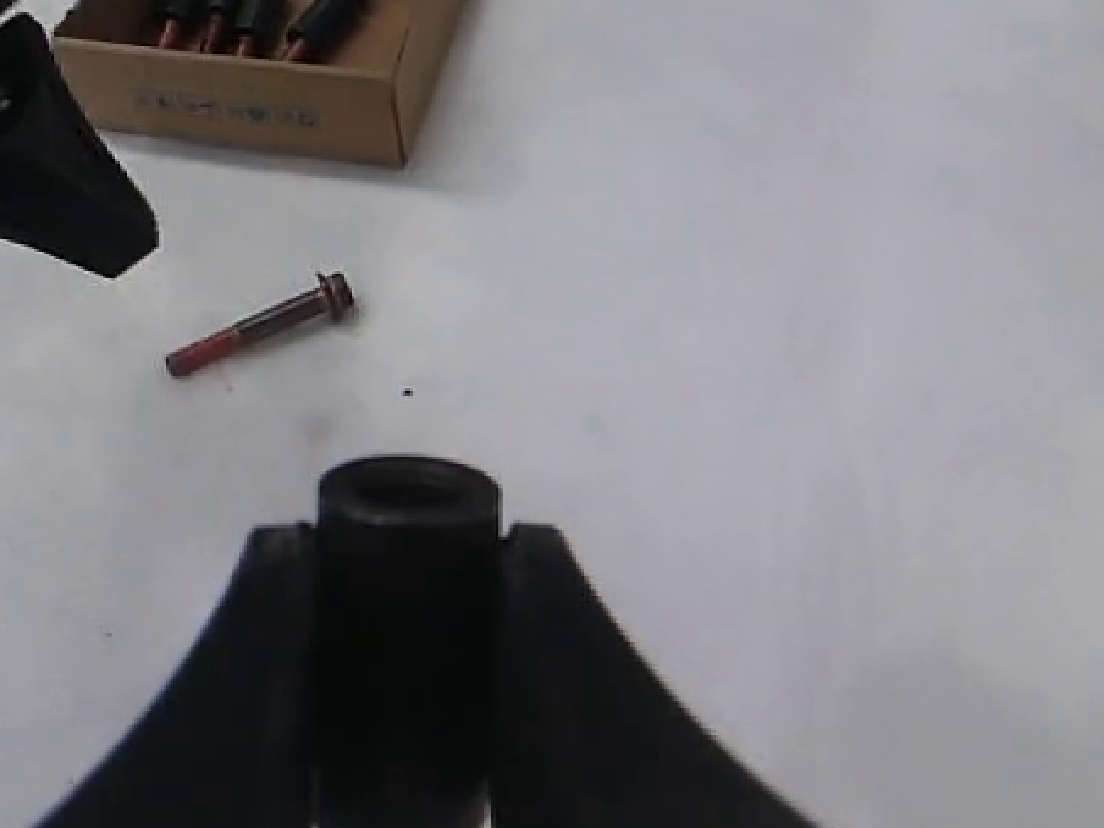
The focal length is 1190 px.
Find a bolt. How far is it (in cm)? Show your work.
Pixel: (333, 296)
Opposite edges: (166, 357), (351, 288)
Apparent size = sqrt((351 - 166)^2 + (357 - 288)^2) = 197 px
True size: about 7.3 cm
Distance = focal length * true size / apparent size = 1190 * 7.3 / 197 = 44.1 cm
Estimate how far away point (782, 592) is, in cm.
37.1
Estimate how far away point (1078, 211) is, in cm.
44.3
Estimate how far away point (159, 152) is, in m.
0.507
